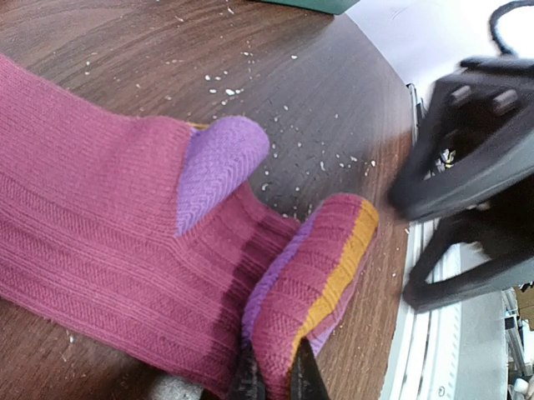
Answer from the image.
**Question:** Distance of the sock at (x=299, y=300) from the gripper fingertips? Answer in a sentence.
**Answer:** The sock at (x=299, y=300) sits 2.7cm from the gripper's fingertips.

